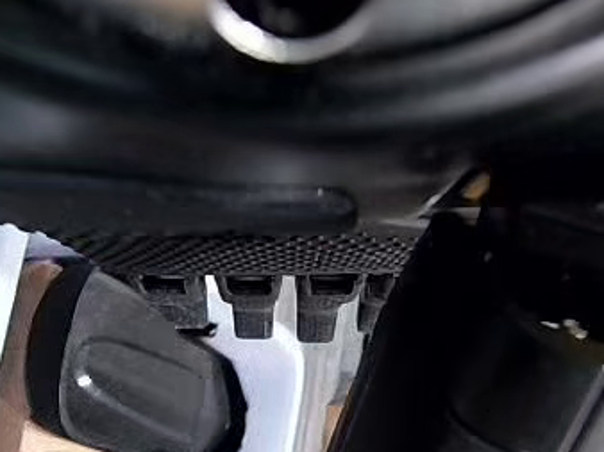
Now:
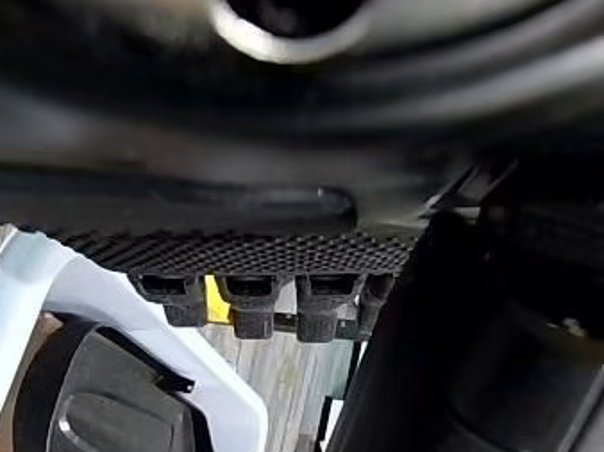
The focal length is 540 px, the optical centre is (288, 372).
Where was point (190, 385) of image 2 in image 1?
[213, 328]
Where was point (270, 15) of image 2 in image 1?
on the gripper
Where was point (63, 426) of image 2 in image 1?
[82, 379]
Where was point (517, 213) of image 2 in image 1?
on the gripper
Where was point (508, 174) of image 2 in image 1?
on the gripper
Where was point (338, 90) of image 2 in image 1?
on the gripper
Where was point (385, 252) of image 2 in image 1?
on the gripper
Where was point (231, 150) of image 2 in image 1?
on the gripper
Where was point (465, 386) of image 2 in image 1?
on the gripper
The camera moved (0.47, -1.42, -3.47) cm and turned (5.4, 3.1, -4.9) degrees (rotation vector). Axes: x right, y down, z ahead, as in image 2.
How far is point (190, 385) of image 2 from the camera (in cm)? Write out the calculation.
Same point in image 1: (213, 328)
Lens distortion: small
With the camera's turn undone = (213, 328) rotated by (-5.4, -3.1, 4.9) degrees = (185, 371)
Shift in y = 371 − 385 = -14 px
Pixels from centre = 371 − 372 = -1 px
Depth = (focal length × move down − pixels from centre × move ahead) / shift = (540 × (-1.42) − (-1) × (-3.47)) / (-14) = (-766.8 − 3.47) / (-14) = -770.27 / (-14) = 55.0 cm
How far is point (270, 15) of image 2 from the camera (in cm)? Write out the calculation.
Same point in image 1: it moves with the camera, so can't triangulate
Depth by eye ≈ 4.9 cm
